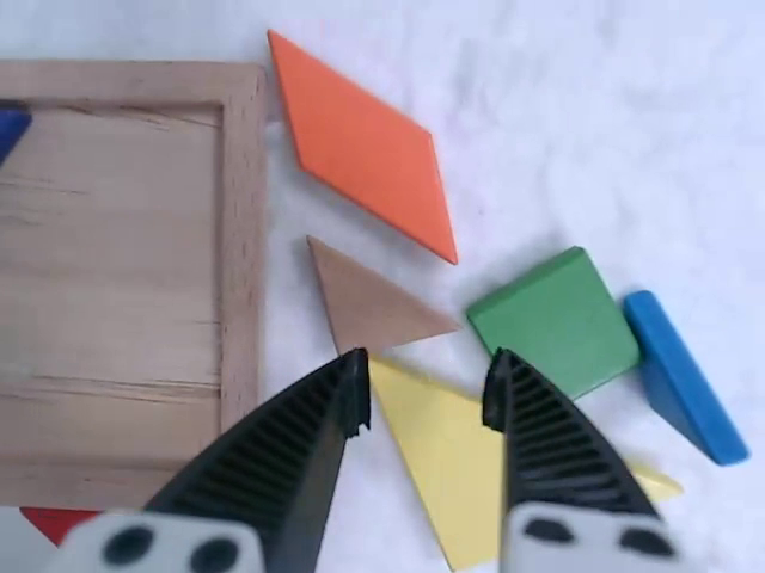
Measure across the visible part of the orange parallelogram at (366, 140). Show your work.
True span ≈ 2.5 cm
Edges: (335, 189), (389, 105)
Apparent span = sqrt((389 - 335)^2 + (189 - 105)^2) = 100 px
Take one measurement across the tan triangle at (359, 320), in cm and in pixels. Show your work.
True span ≈ 2.3 cm
Edges: (340, 352), (385, 278)
Apparent span = sqrt((385 - 340)^2 + (352 - 278)^2) = 87 px
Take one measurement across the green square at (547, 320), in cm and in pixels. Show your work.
True span ≈ 3.6 cm
Edges: (522, 276), (589, 392)
Apparent span = sqrt((589 - 522)^2 + (392 - 276)^2) = 134 px
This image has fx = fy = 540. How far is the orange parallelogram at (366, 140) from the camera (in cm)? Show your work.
Depth = focal length * true span / apparent span = 540 * 2.5 / 100 = 13.5 cm
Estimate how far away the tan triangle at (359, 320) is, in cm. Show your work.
Depth = focal length * true span / apparent span = 540 * 2.3 / 87 = 14.3 cm
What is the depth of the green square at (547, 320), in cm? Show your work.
Depth = focal length * true span / apparent span = 540 * 3.6 / 134 = 14.5 cm
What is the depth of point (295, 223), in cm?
14.9
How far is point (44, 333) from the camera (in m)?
0.154
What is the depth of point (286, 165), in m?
0.146
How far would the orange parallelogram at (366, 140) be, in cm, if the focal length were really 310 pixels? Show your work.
Depth = focal length * true span / apparent span = 310 * 2.5 / 100 = 7.8 cm
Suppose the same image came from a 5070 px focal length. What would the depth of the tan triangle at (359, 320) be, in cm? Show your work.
Depth = focal length * true span / apparent span = 5070 * 2.3 / 87 = 134.0 cm
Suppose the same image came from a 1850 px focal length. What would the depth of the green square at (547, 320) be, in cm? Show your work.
Depth = focal length * true span / apparent span = 1850 * 3.6 / 134 = 49.7 cm
